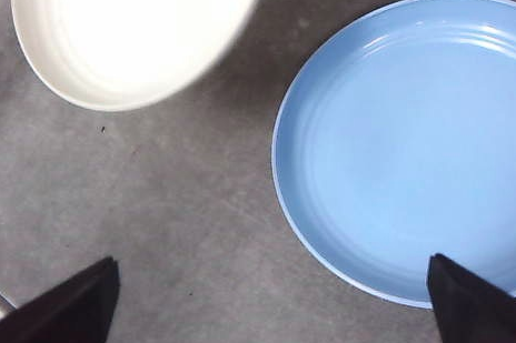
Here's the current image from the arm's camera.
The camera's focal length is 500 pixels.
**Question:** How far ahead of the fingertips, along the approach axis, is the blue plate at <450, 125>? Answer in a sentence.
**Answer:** Only counting the approach direction, the blue plate at <450, 125> is forward of the fingertip plane by 19.8 cm.

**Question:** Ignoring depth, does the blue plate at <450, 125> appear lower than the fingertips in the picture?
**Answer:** No.

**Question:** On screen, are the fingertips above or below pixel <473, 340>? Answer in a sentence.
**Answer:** The fingertips appear above pixel <473, 340> in the photo.

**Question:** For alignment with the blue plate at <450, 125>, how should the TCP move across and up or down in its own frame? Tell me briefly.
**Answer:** You'd move 11.2 cm right and 2.8 cm down.

